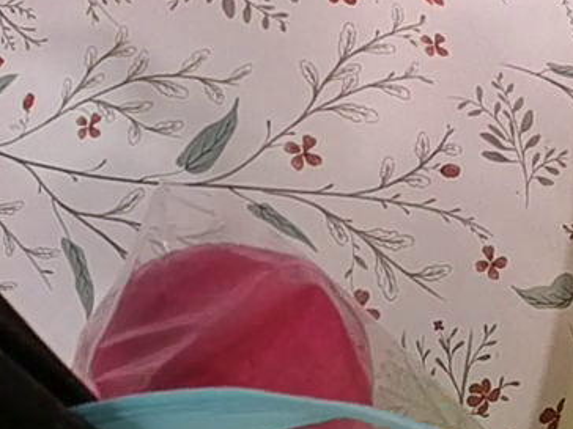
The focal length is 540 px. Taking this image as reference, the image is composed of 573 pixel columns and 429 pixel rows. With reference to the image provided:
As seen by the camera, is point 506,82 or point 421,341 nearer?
point 421,341

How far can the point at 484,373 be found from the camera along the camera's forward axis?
0.186m

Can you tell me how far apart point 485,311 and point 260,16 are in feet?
0.490

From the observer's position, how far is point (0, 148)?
8.03 inches

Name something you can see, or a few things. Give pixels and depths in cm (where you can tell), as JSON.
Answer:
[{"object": "red apple", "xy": [230, 329]}, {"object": "zipper", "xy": [262, 415], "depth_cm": 6.2}]

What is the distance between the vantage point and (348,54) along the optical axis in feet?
0.702

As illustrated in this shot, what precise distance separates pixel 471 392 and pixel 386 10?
6.23 inches

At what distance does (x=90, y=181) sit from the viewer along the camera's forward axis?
0.659ft

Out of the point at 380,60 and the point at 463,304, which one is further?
the point at 380,60

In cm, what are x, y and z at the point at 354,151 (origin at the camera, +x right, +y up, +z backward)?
(2.6, 2.4, -20.4)

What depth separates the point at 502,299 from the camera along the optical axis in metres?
0.192

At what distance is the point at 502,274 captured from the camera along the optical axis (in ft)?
0.637

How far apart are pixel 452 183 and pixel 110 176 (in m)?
0.132

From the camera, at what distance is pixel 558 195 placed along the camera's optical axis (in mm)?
201

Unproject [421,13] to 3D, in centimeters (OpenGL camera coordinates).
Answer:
(6.0, 8.7, -21.9)

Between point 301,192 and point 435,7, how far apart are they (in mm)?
105

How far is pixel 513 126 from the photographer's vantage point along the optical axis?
20.8 centimetres
